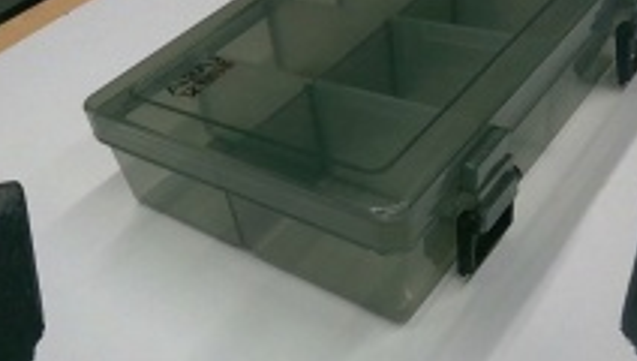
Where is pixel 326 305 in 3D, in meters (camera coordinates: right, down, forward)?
(0.002, 0.039, 0.202)

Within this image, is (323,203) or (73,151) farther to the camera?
(73,151)

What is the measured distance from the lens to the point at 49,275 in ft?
0.768

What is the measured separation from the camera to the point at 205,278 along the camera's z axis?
22.0 centimetres

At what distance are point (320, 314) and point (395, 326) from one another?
0.024m

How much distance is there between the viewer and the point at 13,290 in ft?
0.277

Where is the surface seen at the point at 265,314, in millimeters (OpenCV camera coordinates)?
(-17, 43, 204)

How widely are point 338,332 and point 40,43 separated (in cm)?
30.4

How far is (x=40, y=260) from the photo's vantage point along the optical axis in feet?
0.792

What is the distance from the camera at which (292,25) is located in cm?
28.6

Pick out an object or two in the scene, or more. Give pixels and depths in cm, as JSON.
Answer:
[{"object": "box", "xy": [386, 73], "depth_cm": 25.7}]

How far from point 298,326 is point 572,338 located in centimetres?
7.8

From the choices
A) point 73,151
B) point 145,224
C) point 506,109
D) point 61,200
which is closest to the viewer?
point 506,109

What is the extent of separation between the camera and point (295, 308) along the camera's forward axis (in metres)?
0.203

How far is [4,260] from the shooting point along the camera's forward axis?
8.3 centimetres

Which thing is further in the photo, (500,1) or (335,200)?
(500,1)

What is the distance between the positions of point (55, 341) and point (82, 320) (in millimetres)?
11

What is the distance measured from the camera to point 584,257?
202 millimetres
